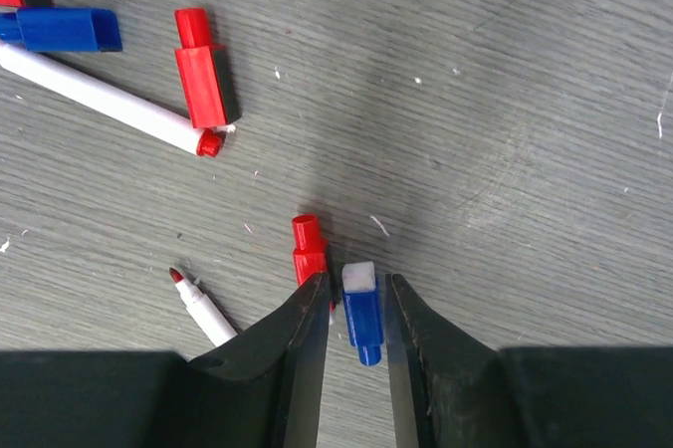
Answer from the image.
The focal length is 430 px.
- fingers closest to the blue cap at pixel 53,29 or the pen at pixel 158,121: the pen
